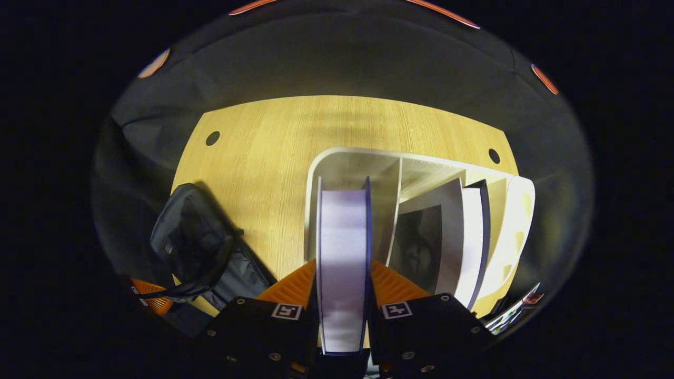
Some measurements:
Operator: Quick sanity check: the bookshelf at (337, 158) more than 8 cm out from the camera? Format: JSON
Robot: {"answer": true}
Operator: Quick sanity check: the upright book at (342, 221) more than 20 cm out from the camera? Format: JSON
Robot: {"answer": false}
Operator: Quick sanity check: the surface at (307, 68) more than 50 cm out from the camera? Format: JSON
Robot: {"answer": false}
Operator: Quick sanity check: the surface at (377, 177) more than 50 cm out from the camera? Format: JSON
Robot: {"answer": false}
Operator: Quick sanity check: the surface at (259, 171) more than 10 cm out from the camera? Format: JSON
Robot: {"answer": true}
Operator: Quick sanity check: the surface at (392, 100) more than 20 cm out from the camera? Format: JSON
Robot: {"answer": true}
